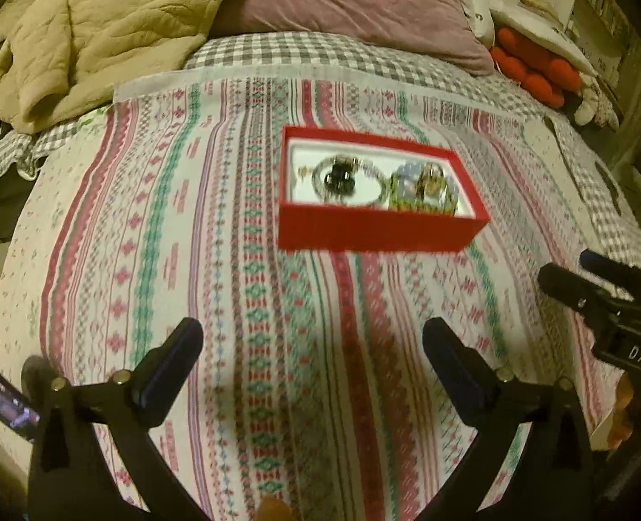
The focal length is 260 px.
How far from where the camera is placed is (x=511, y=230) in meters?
0.261

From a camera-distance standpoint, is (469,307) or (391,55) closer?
(469,307)

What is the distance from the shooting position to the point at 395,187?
0.204 metres

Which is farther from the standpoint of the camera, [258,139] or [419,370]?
[258,139]

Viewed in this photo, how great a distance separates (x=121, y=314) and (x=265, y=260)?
0.128 metres

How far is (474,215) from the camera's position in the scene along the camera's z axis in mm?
209

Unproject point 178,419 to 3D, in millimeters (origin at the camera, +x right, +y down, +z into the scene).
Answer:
(-95, 111, 136)

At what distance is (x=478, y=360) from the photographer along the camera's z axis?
0.073 m

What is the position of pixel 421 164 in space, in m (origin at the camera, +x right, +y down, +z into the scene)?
(0.099, -0.092, 0.229)

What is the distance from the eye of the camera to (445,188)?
0.203 metres

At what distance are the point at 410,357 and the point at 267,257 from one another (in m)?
0.136

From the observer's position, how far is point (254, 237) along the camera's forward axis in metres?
0.206

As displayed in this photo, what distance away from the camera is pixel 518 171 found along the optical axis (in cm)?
32.6

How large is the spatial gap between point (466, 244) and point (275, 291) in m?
0.182

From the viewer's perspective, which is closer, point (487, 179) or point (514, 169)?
point (487, 179)

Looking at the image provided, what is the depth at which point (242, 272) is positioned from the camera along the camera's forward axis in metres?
0.190

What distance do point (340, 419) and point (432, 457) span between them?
0.082 meters

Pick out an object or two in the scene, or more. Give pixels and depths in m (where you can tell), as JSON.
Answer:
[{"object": "mauve pillow", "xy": [356, 12]}, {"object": "striped bedspread", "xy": [194, 233], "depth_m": 0.200}, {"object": "beaded bracelet", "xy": [347, 178]}, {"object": "phone", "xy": [7, 399]}, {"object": "beige blanket", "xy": [80, 42]}, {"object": "red box", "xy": [377, 230], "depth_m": 0.192}]
